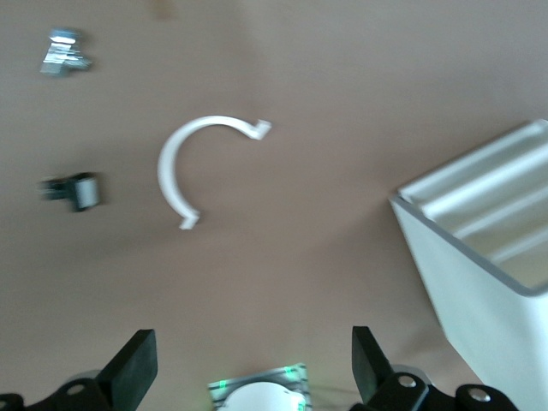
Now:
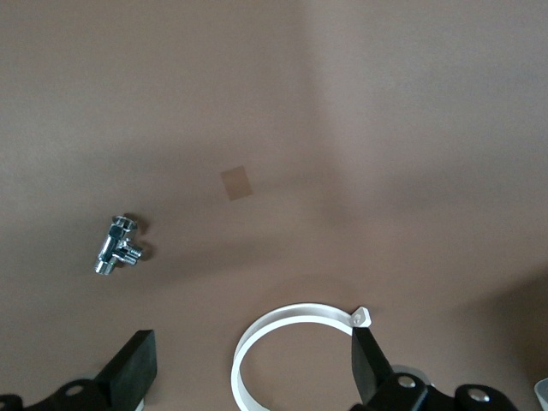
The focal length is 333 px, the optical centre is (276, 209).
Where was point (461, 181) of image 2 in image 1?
[331, 17]
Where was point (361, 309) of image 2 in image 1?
[261, 121]
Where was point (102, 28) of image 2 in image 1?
out of view
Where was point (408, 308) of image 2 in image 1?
[298, 124]
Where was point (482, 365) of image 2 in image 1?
[354, 175]
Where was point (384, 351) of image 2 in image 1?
[281, 160]
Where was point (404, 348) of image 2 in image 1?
[296, 159]
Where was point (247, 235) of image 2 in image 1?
[170, 54]
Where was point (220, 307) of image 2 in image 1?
[152, 117]
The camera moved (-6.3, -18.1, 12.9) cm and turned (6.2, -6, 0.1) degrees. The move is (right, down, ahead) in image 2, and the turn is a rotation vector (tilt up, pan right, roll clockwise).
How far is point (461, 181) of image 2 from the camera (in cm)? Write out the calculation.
Match in image 1: (331, 17)
Lens distortion: small
Without the rotation = (331, 17) rotated by (-6.2, 6, -0.1) degrees = (363, 59)
Parallax in y = 59 - 181 = -122 px
Pixels from centre = 59 - 209 = -150 px
Depth = (focal length · move down - pixels from centre · move ahead) / parallax = (333 · (-18.1) - (-150) · 12.9) / (-122) = (-6027.3 - (-1935)) / (-122) = -4092.3 / (-122) = 33.5 cm
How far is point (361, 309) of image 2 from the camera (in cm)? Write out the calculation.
Match in image 1: (261, 121)
Lens distortion: small
Without the rotation = (261, 121) rotated by (-6.2, 6, -0.1) degrees = (296, 159)
Parallax in y = 159 - 309 = -150 px
Pixels from centre = 159 - 209 = -50 px
Depth = (focal length · move down - pixels from centre · move ahead) / parallax = (333 · (-18.1) - (-50) · 12.9) / (-150) = (-6027.3 - (-645)) / (-150) = -5382.3 / (-150) = 35.9 cm
